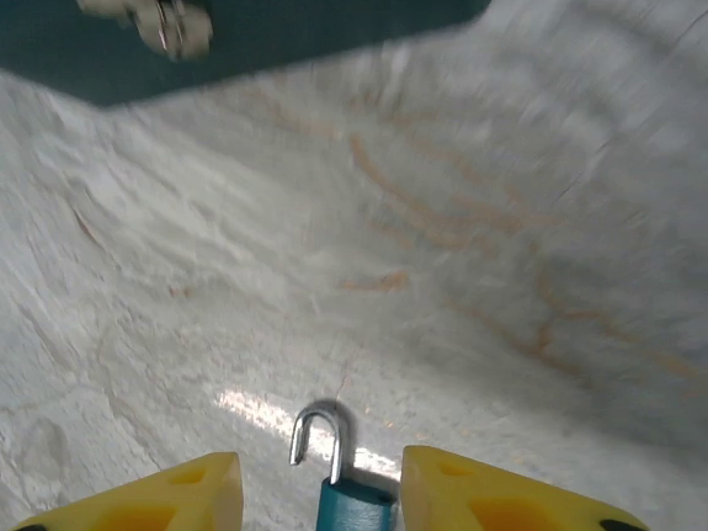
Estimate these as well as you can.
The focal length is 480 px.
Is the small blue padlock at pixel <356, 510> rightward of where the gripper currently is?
yes

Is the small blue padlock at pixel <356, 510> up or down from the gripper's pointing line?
Down.

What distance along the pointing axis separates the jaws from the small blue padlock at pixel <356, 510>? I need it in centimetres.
Roughly 3.8 centimetres.

